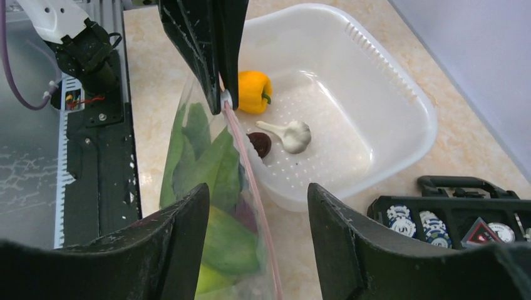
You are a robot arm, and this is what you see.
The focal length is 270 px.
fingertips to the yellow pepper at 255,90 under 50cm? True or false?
true
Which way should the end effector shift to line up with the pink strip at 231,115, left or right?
left
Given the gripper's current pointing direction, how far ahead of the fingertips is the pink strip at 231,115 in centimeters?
approx. 6.7cm
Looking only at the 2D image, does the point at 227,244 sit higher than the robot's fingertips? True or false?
false
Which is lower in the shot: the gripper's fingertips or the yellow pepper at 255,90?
the gripper's fingertips
